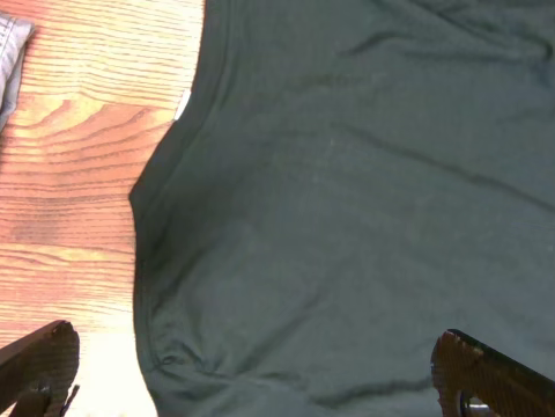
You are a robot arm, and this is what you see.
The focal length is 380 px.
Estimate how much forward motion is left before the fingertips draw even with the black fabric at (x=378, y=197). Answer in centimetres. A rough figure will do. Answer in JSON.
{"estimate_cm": 25}
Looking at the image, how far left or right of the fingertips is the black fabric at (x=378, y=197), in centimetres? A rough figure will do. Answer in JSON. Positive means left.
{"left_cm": -11}
